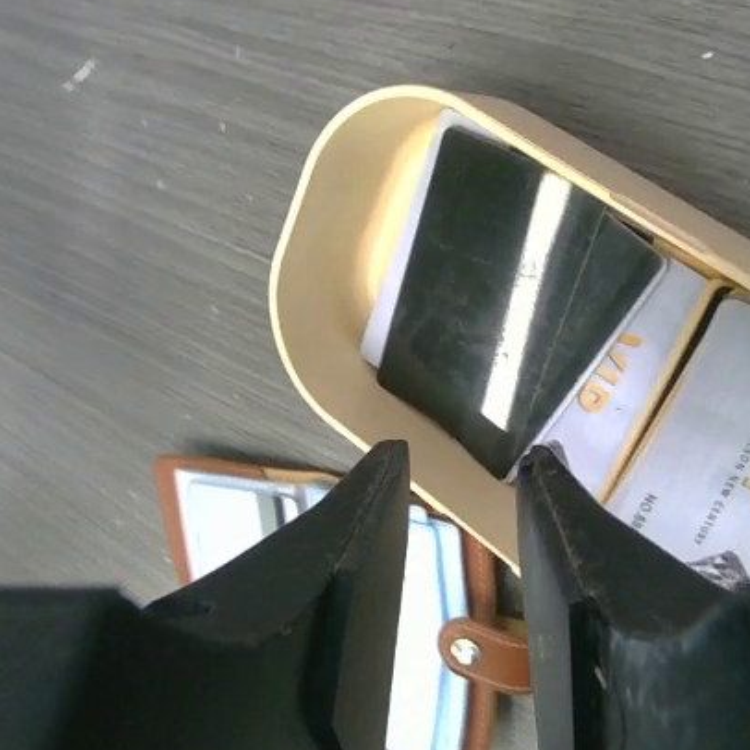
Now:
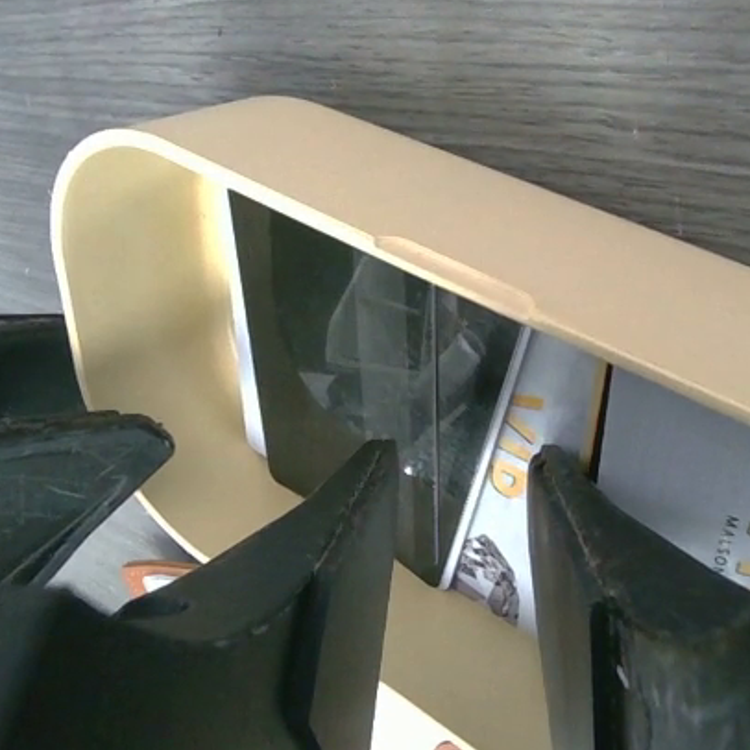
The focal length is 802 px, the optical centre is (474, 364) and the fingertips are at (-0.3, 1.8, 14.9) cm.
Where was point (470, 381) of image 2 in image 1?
[594, 317]
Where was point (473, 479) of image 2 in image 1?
[566, 395]
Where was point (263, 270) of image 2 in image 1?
[442, 212]
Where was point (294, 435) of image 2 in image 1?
[408, 353]
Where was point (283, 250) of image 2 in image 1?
[470, 203]
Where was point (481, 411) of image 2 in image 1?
[594, 340]
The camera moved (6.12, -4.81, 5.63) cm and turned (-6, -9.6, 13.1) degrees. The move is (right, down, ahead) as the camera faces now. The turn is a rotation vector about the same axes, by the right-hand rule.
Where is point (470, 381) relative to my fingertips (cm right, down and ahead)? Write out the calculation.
In image 1: (594, 317)
Lens distortion: small
With the camera's turn undone = (594, 317) rotated by (6, 9.6, -13.1) degrees = (713, 185)
Disparity in x = 713 - 470 = 243 px
Pixels from centre = 713 - 474 = 239 px
Depth = (focal length * move right - pixels from centre * move ahead) / disparity = (802 * 6.12 - 239 * 5.63) / 243 = (4908.24 - 1345.57) / 243 = 3562.67 / 243 = 14.7 cm
Right of the camera = (x - centre x) * depth / focal length = (470 - 474) * 14.7 / 802 = -0.1 cm
Down from the camera = (y - centre y) * depth / focal length = (381 - 364) * 14.7 / 802 = 0.3 cm
From the fingertips = (right, down, depth) - fingertips = (-0.1, 0.3, 14.7) - (-0.3, 1.8, 14.9) = (0.2, -1.5, -0.2) cm
Would the fingertips close on that exact spot? maybe
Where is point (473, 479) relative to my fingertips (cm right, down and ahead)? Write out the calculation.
In image 1: (566, 395)
Lens distortion: small
With the camera's turn undone = (566, 395) rotated by (6, 9.6, -13.1) degrees = (701, 273)
Disparity in x = 701 - 473 = 228 px
Pixels from centre = 701 - 474 = 227 px
Depth = (focal length * move right - pixels from centre * move ahead) / disparity = (802 * 6.12 - 227 * 5.63) / 228 = (4908.24 - 1278.01) / 228 = 3630.23 / 228 = 15.9 cm
Right of the camera = (x - centre x) * depth / focal length = (473 - 474) * 15.9 / 802 = 0.0 cm
Down from the camera = (y - centre y) * depth / focal length = (479 - 364) * 15.9 / 802 = 2.3 cm
From the fingertips = (right, down, depth) - fingertips = (0.0, 2.3, 15.9) - (-0.3, 1.8, 14.9) = (0.3, 0.5, 1.0) cm
Would the fingertips close on that exact spot? maybe
